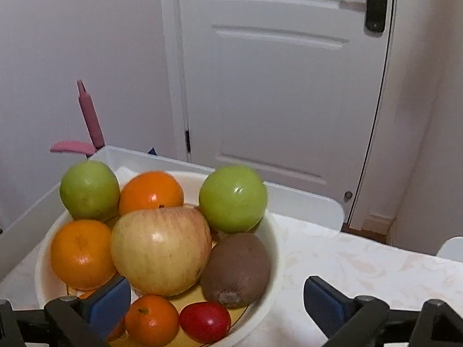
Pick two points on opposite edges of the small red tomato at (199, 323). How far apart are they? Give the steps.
True size ≈ 3.4 cm
Endpoints: (180, 327), (230, 319)
Size in the image = √((230 − 180)² + (327 − 319)²) = 51 px
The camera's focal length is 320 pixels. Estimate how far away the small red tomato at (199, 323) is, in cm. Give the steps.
Depth = focal length × true size ÷ size in the image = 320 × 3.4 ÷ 51 = 21.3 cm
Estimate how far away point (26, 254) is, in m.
0.273
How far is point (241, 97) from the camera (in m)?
1.199
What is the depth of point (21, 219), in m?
0.268
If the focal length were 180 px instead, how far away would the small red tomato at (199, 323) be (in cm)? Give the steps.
Depth = focal length × true size ÷ size in the image = 180 × 3.4 ÷ 51 = 12.0 cm
